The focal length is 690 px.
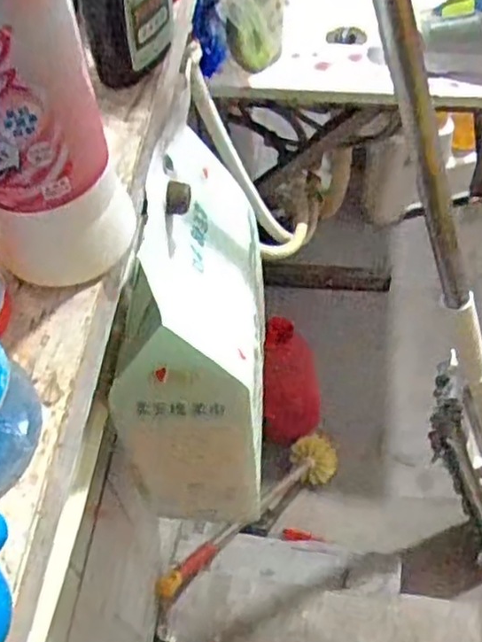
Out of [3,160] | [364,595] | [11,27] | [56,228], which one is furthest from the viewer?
[364,595]

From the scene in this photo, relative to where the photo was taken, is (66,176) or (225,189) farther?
(225,189)

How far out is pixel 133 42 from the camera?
0.400 metres

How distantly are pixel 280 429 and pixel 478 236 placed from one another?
0.682 metres

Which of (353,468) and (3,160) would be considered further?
(353,468)

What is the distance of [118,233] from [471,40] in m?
0.628

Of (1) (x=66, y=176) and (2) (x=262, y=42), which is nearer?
(1) (x=66, y=176)

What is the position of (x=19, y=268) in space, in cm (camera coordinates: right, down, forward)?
(-10.8, -2.5, 33.8)

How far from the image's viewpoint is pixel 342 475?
127.4cm

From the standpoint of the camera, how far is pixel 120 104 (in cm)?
41.4

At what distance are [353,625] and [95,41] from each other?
2.640 ft

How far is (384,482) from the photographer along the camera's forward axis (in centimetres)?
128.6

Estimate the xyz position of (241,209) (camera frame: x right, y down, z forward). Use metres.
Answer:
(0.000, -0.089, 0.564)

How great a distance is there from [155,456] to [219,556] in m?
0.500

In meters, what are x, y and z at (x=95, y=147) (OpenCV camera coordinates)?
(-0.061, -0.072, 0.294)

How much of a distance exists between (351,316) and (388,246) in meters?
0.541

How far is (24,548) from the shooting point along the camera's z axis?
0.270 meters

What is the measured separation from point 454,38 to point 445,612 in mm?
723

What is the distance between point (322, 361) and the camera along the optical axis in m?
1.261

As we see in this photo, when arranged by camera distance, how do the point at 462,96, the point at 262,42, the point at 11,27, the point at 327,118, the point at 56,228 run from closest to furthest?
the point at 11,27
the point at 56,228
the point at 262,42
the point at 462,96
the point at 327,118

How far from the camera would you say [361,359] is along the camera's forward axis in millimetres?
1278

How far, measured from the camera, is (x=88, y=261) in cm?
33.7

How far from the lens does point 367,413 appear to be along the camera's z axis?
1292 mm
